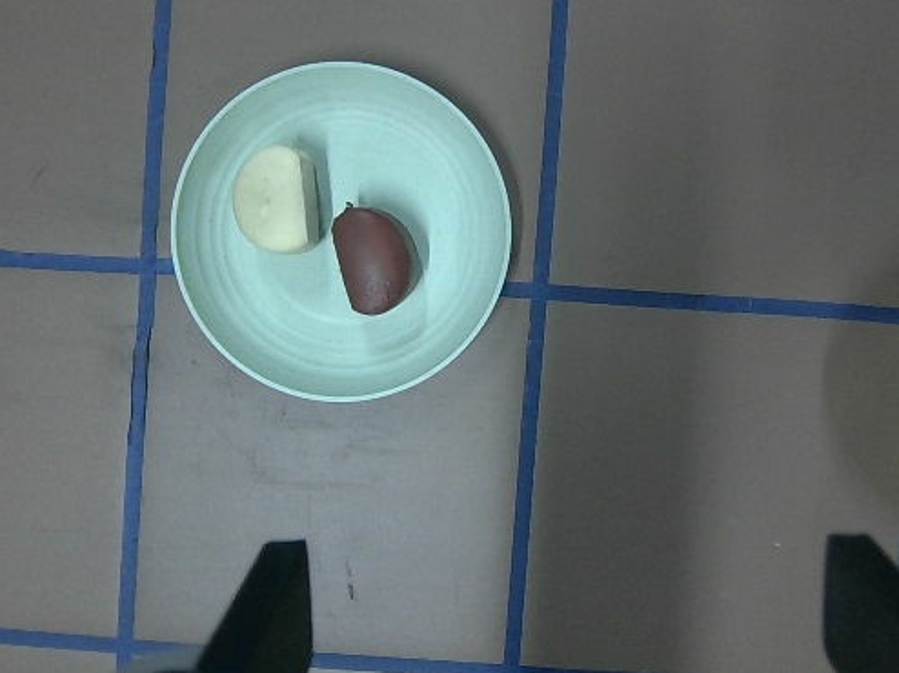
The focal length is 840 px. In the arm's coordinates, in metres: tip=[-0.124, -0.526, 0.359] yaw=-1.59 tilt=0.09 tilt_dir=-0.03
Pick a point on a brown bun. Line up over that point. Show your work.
Brown bun: pixel (377, 261)
Where the gripper would land: (516, 340)
Gap right in the picture ≈ -0.079 m
Gap up in the picture ≈ 0.051 m
Picture right, in the arm's axes = (cos(yaw), sin(yaw)) = (cos(-1.59), sin(-1.59)) = (-0.019, -1.000)
Picture up, in the arm's axes = (-sin(yaw), cos(yaw)) = (1.000, -0.019)
Move = gap right × picture right + gap up × picture up = -0.079 × (-0.019, -1.000) + 0.051 × (1.000, -0.019) = (0.053, 0.078) m
Goal = tip + move = (-0.124, -0.526) + (0.053, 0.078) = (-0.071, -0.448) m
Distance to move = √(0.053² + 0.078²) = 0.094 m
Lined up before moving (within 0.02 m)? 0.094 ≥ 0.02, so no
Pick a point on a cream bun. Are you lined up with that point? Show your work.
Cream bun: pixel (279, 197)
Where the gripper would land: (516, 340)
Gap right in the picture ≈ -0.136 m
Gap up in the picture ≈ 0.088 m
Picture right, in the arm's axes = (cos(yaw), sin(yaw)) = (cos(-1.59), sin(-1.59)) = (-0.019, -1.000)
Picture up, in the arm's axes = (-sin(yaw), cos(yaw)) = (1.000, -0.019)
Move = gap right × picture right + gap up × picture up = -0.136 × (-0.019, -1.000) + 0.088 × (1.000, -0.019) = (0.091, 0.134) m
Goal = tip + move = (-0.124, -0.526) + (0.091, 0.134) = (-0.033, -0.392) m
Distance to move = √(0.091² + 0.134²) = 0.162 m
Lined up (within 0.02 m)? 0.162 ≥ 0.02, so no
